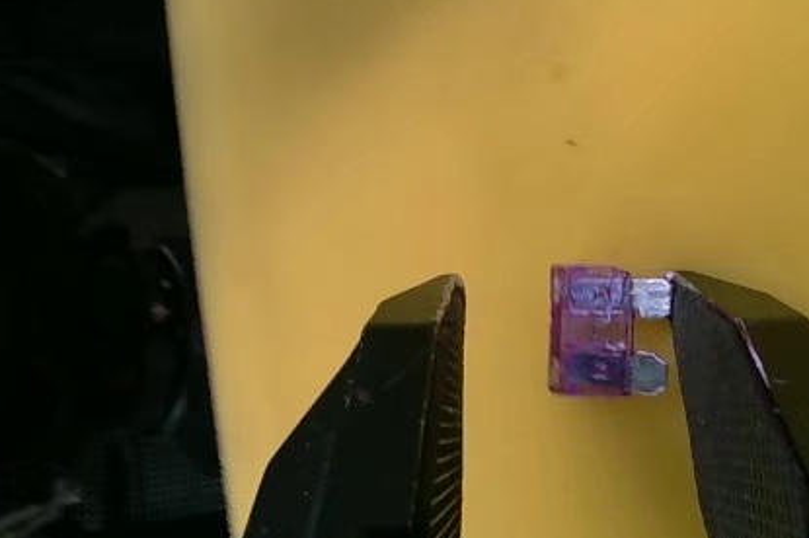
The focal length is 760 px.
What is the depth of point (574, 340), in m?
0.10
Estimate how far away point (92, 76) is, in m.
0.50
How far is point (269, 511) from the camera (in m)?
0.06
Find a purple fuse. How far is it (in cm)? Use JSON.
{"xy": [597, 299], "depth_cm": 10.0}
